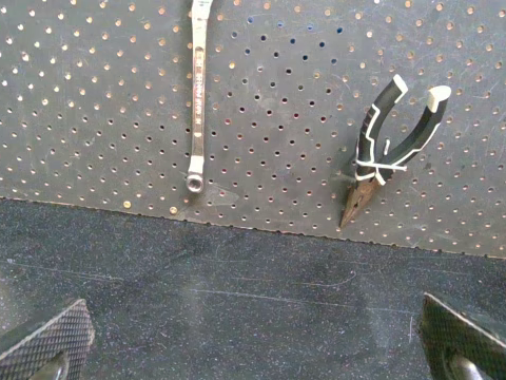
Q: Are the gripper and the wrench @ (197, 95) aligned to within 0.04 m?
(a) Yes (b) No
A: (b) No
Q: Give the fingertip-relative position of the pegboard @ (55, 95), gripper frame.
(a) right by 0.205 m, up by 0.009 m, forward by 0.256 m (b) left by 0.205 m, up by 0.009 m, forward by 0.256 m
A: (b) left by 0.205 m, up by 0.009 m, forward by 0.256 m
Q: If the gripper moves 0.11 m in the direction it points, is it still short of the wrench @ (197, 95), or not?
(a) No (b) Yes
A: (b) Yes
